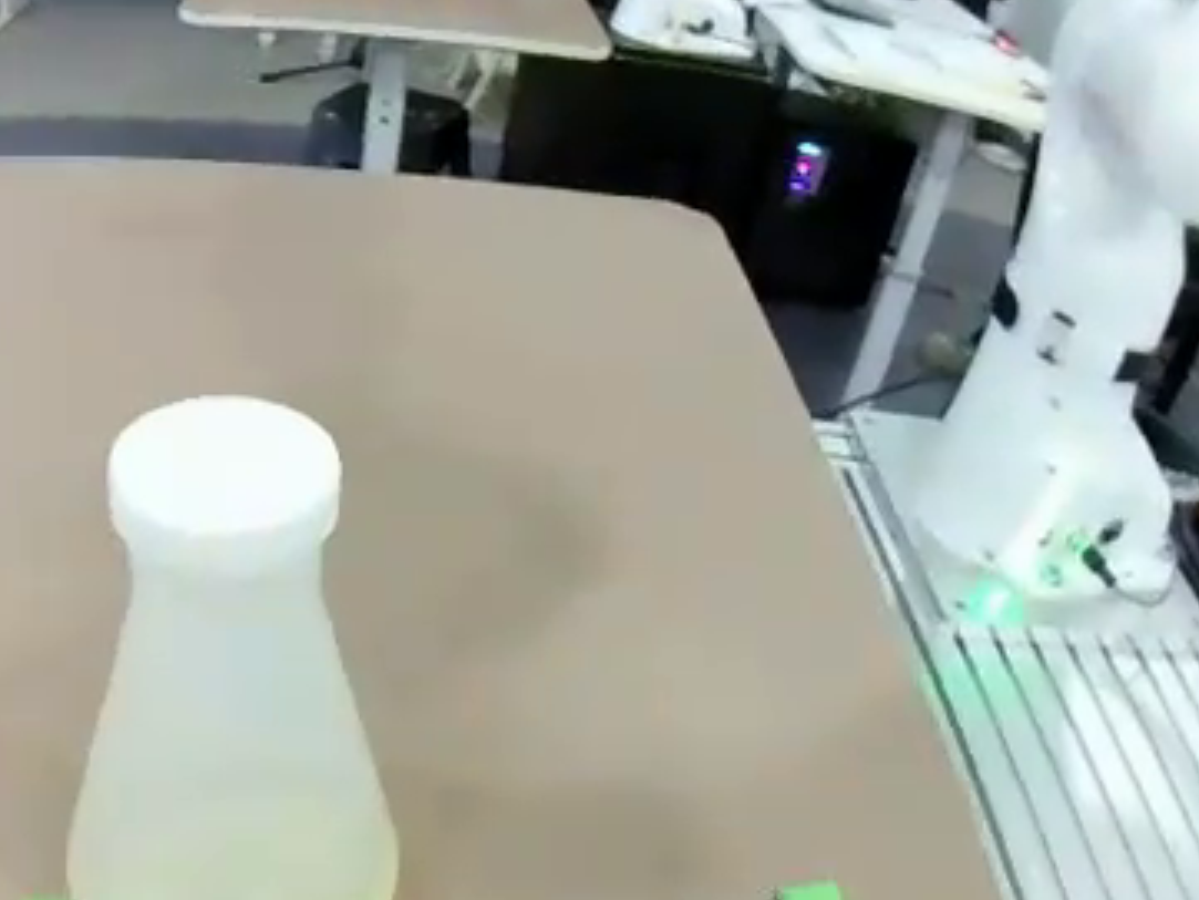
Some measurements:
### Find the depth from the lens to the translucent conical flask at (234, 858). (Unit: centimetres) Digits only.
30.2

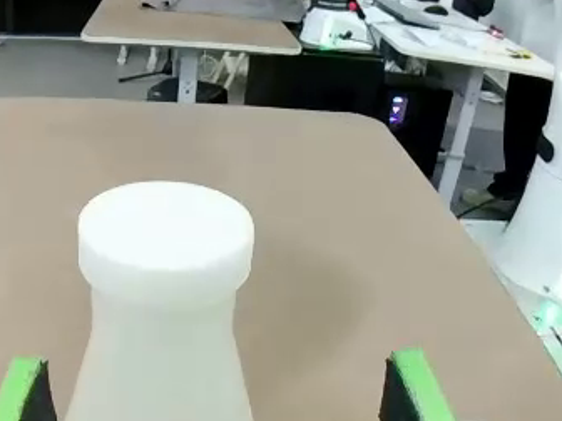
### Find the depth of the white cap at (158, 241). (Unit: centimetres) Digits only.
16.4

